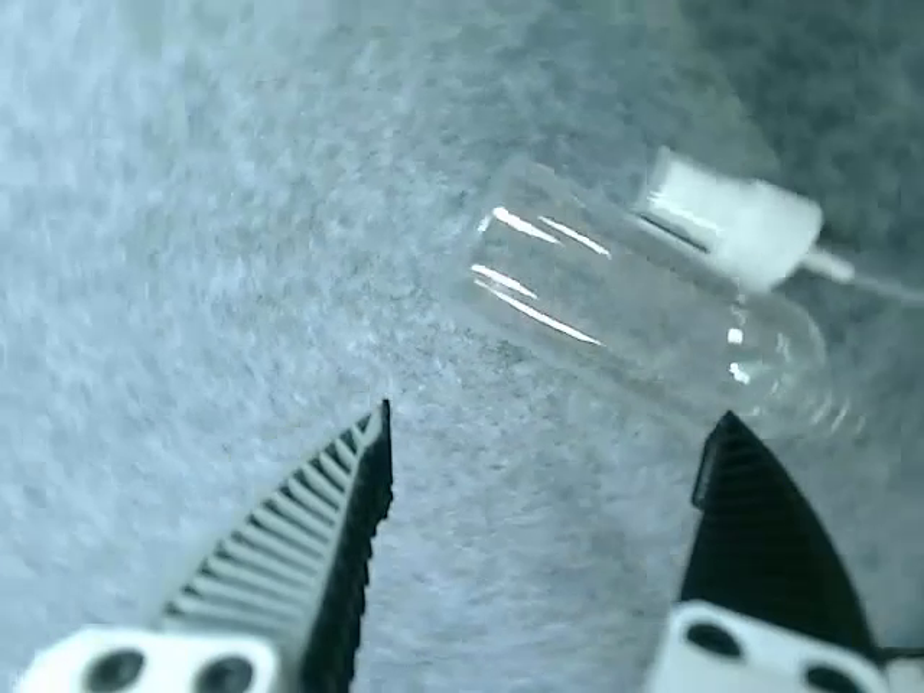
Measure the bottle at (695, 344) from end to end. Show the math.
True size ≈ 12.3 cm
Edges: (477, 228), (846, 425)
Size in the image = √((846 − 477)² + (425 − 228)²) = 418 px
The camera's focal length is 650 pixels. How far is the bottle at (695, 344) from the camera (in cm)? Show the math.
Distance = focal length × true size ÷ size in the image = 650 × 12.3 ÷ 418 = 19.1 cm
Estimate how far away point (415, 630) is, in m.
0.23
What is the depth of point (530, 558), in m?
0.21
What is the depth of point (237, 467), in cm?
20.8
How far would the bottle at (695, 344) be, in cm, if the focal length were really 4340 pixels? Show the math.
Distance = focal length × true size ÷ size in the image = 4340 × 12.3 ÷ 418 = 127.7 cm
